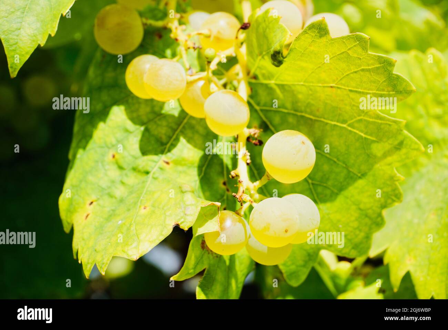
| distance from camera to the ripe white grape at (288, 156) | 20 cm. |
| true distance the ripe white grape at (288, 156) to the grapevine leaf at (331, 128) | 4 cm. |
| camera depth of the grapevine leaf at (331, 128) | 23 cm. |
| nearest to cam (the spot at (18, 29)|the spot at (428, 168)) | The spot at (18, 29). |
